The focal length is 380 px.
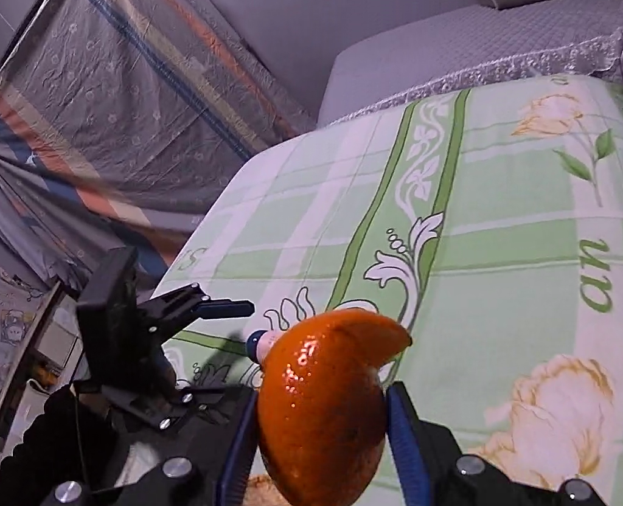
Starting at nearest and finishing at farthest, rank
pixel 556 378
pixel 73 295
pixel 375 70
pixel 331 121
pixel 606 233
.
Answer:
pixel 556 378 → pixel 606 233 → pixel 331 121 → pixel 375 70 → pixel 73 295

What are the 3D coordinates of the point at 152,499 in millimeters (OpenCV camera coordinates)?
(-33, 49, 59)

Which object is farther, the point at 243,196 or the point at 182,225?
the point at 182,225

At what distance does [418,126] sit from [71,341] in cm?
266.9

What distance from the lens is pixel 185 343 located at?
1.493 feet

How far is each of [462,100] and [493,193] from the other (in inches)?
8.77

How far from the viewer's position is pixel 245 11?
1.613 meters

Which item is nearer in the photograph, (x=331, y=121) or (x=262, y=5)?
(x=331, y=121)

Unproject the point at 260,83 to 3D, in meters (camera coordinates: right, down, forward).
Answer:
(-0.215, -0.717, 1.444)

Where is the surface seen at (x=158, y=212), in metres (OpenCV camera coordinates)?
(-0.787, -0.225, 1.816)

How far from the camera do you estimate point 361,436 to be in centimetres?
9.8

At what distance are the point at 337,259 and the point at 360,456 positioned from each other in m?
0.304

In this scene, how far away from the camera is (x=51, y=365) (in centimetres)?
207.4

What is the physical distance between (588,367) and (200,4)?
5.645 feet

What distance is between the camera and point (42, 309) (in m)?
2.125

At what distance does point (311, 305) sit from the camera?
14.59 inches

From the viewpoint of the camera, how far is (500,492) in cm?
5.8

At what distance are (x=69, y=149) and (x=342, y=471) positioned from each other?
2.032 meters

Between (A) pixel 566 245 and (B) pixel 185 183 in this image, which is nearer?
(A) pixel 566 245

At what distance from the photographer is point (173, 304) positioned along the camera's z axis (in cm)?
35.4

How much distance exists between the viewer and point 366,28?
163.4 cm

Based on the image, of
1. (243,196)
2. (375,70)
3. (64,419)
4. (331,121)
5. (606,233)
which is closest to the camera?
(606,233)

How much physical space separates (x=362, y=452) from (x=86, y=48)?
70.47 inches
